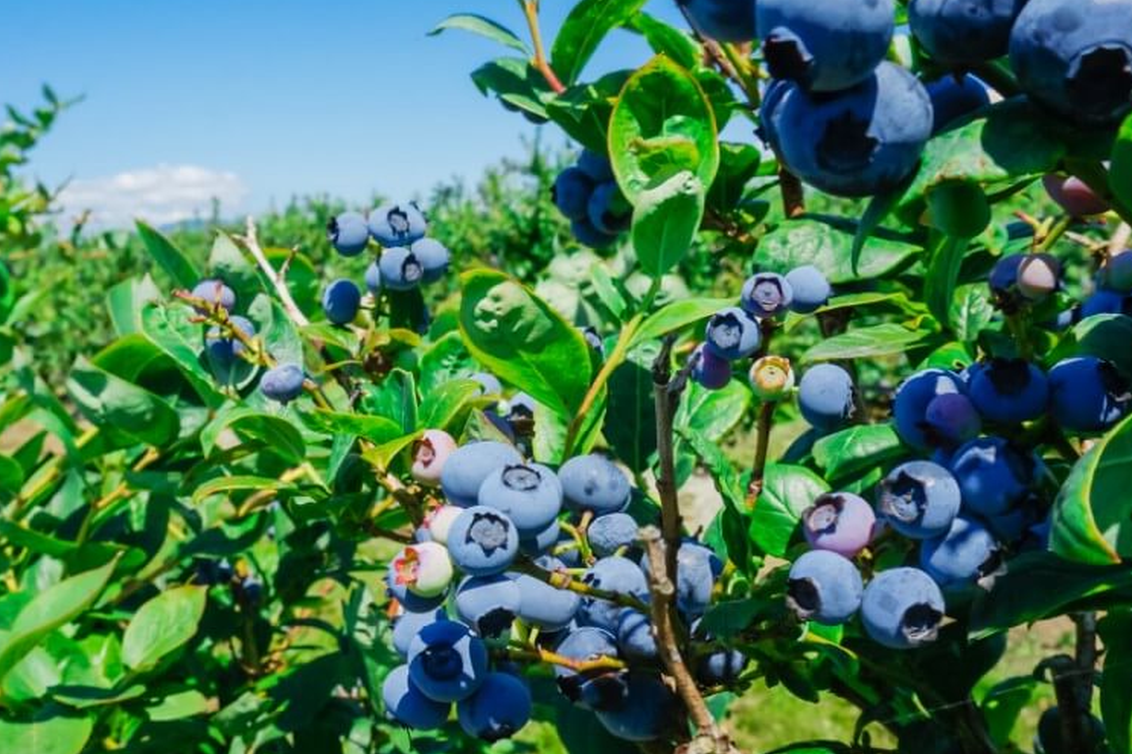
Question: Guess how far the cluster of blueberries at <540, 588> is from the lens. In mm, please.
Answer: Approx. 193 millimetres

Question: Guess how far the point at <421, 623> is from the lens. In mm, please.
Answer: Approx. 214 millimetres

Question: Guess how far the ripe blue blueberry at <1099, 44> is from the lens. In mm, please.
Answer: Approx. 135 millimetres

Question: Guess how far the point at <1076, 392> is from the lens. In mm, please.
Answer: Approx. 181 millimetres

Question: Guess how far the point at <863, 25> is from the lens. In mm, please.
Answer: Approx. 141 millimetres

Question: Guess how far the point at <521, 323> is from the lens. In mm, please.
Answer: Approx. 195 millimetres

